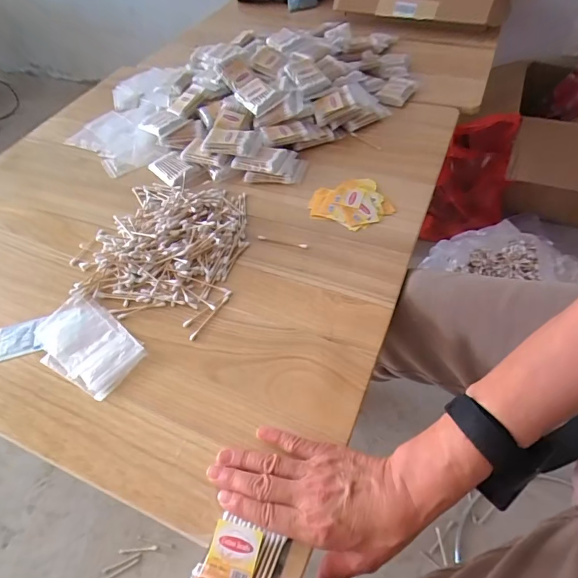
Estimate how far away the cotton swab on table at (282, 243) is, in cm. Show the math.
Edges: (256, 237), (308, 247)
Actual span ≈ 7.3 cm
Span in the image = √((308 - 256)² + (247 - 237)²) = 53 px
Focal length ≈ 410 px
Depth = focal length × actual span / span in the image = 410 × 7.3 / 53 = 56.5 cm
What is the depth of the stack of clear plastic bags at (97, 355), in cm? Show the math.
Edges: (50, 315), (122, 380)
Actual span ≈ 11.4 cm
Span in the image = √((122 - 50)² + (380 - 315)²) = 97 px
Depth = focal length × actual span / span in the image = 410 × 11.4 / 97 = 48.2 cm
